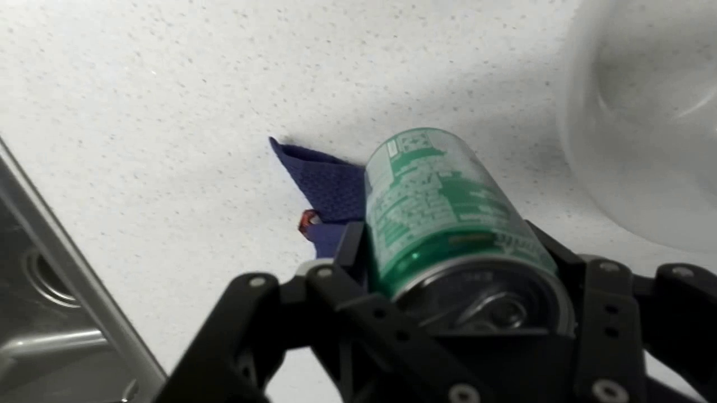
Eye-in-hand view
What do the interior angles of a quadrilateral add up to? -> The interior angles of a quadrilateral add up to 360 degrees.
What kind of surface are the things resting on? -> They are on a white countertop with small dark speckles.
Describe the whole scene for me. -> A black gripper is around a green and silver drink can above a speckled white counter. A piece of dark blue fabric lies beside the can, and a clear, rounded container is partly visible on the right. Part of a metal sink shows at the lower left.
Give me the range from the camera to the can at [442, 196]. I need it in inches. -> 5.3 inches.
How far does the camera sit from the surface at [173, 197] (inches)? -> 14.7 inches.
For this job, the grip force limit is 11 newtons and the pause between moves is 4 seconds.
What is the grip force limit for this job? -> The grip force limit is 11 newtons.
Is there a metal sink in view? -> Yes, at the left edge.
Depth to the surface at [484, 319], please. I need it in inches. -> 4.8 inches.
